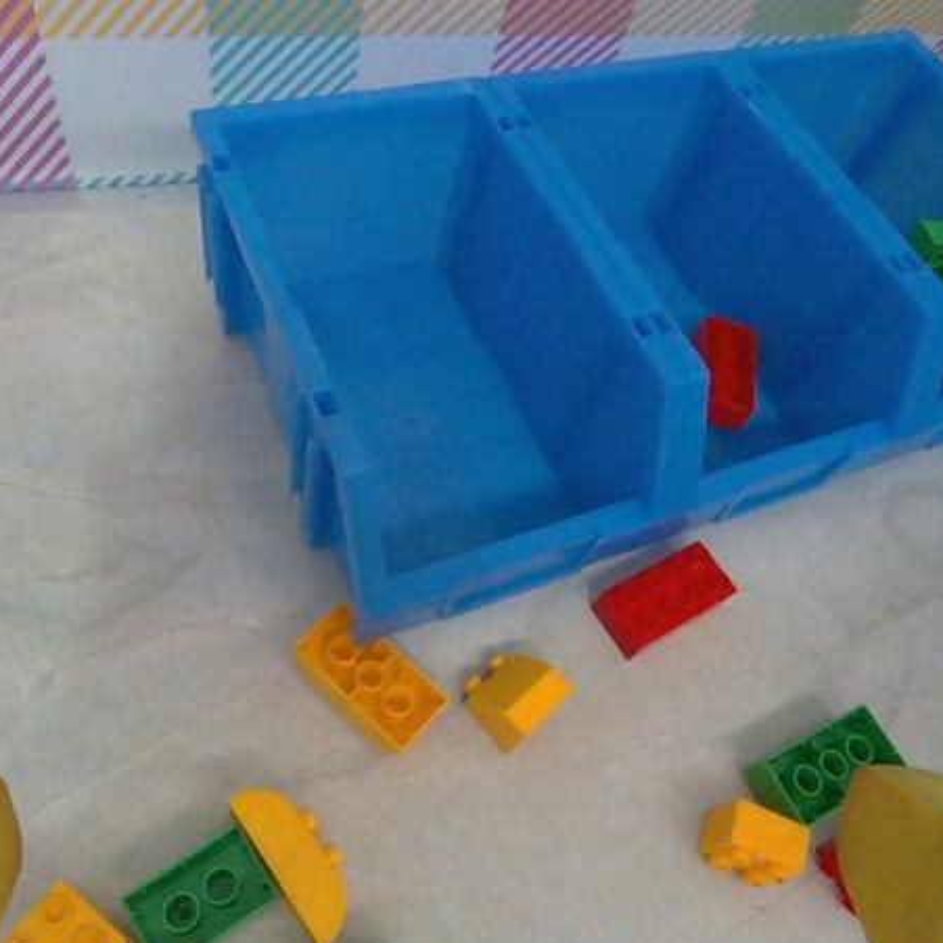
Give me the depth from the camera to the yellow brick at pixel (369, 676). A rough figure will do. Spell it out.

Three hundred fifty-four millimetres

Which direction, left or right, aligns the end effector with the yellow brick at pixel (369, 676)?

Left

